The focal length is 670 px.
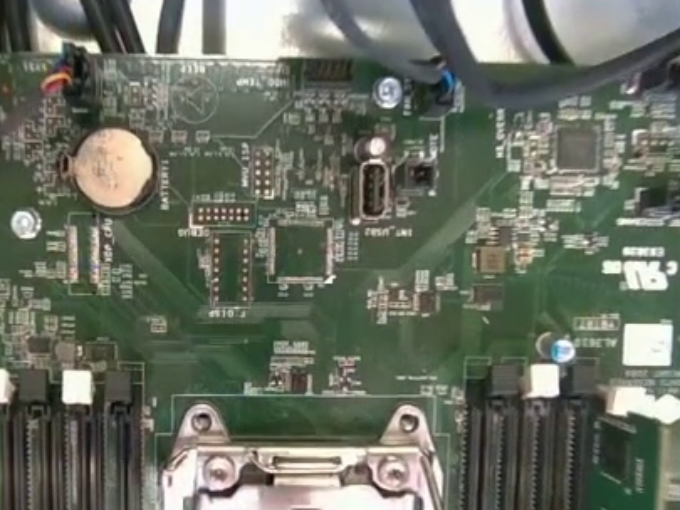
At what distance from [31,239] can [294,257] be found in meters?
0.070

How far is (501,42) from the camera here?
20.1 centimetres

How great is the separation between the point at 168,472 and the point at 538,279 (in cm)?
11.4

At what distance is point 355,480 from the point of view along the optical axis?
176 mm

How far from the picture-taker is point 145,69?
0.174 meters

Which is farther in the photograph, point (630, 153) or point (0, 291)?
point (630, 153)

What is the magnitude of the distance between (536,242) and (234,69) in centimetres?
9.4

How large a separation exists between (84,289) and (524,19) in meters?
0.146

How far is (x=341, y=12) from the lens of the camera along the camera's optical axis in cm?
19.5

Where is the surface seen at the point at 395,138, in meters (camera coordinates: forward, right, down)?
(0.183, 0.014, -0.031)

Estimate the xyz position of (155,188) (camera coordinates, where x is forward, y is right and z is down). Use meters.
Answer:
(0.174, -0.049, -0.018)

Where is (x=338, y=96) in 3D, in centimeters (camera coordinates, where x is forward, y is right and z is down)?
(18.2, -0.1, -4.2)

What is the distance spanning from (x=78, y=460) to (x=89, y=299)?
0.043 meters

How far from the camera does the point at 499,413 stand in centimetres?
18.4

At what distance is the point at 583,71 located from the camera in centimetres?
18.4

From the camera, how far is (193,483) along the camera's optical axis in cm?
17.2

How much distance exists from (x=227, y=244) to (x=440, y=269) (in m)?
0.058

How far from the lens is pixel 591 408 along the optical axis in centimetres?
18.3

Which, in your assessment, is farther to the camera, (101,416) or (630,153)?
(630,153)

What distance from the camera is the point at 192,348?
0.574 feet
